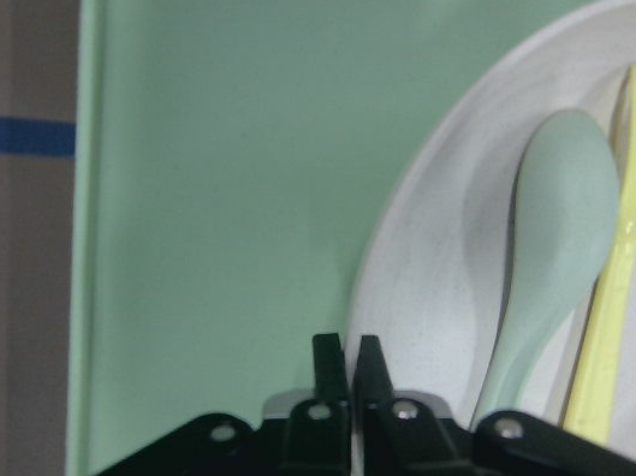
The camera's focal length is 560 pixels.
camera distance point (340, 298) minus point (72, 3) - 5.1 cm
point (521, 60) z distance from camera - 17.9 cm
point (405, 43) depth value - 19.3 cm
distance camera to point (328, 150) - 19.1 cm
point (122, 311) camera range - 17.6 cm
